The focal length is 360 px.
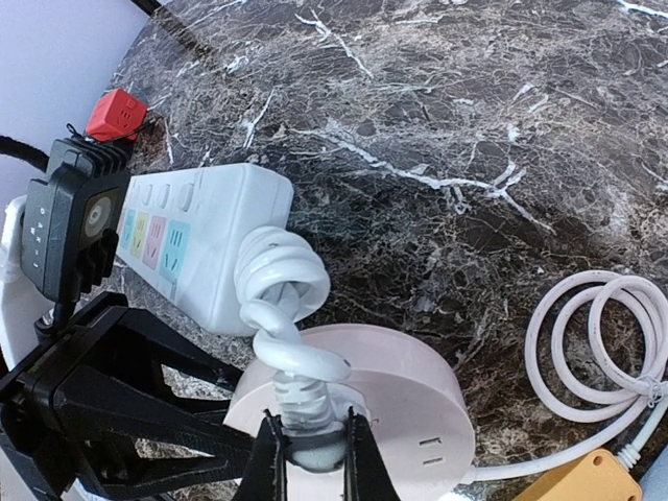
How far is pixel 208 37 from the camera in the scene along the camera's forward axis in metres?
0.438

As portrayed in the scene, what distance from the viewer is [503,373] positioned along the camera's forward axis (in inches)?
7.35

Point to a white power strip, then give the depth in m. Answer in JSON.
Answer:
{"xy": [198, 261], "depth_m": 0.162}

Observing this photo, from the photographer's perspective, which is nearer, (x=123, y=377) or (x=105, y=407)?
(x=105, y=407)

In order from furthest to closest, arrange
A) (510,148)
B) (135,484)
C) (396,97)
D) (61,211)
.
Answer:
(396,97) → (510,148) → (135,484) → (61,211)

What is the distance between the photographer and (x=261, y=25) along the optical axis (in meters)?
0.387

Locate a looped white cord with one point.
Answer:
(605, 344)

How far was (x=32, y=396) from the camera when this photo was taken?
0.091 meters

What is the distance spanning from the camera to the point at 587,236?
0.601ft

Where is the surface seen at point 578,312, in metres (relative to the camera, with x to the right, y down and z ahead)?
(0.152, 0.037, 0.175)

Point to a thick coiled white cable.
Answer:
(280, 287)

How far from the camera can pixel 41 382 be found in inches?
3.72

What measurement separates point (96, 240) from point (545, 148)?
0.262 m

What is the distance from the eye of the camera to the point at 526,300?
19.2cm

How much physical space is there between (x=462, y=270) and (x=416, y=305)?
0.037m

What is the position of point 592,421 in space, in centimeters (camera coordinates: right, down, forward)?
(15.2, 9.6, 14.8)

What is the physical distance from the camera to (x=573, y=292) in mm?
179

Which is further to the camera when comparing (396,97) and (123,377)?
(396,97)

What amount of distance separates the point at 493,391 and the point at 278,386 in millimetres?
158

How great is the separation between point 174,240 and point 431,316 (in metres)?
0.160

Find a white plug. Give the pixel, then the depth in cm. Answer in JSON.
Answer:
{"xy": [310, 430], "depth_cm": 8.3}
